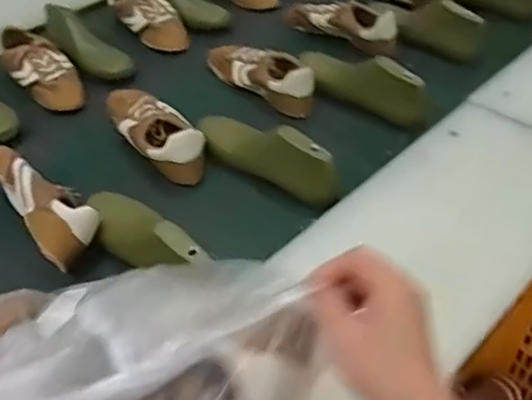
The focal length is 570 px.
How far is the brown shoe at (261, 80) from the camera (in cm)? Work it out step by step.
Edge pixels: (208, 50), (311, 107)
Actual size parallel to the image plane ≈ 21.6 cm
Apparent size = √((311 − 208)² + (107 − 50)²) = 118 px
Distance = focal length × actual size / apparent size = 570 × 21.6 / 118 = 104.3 cm
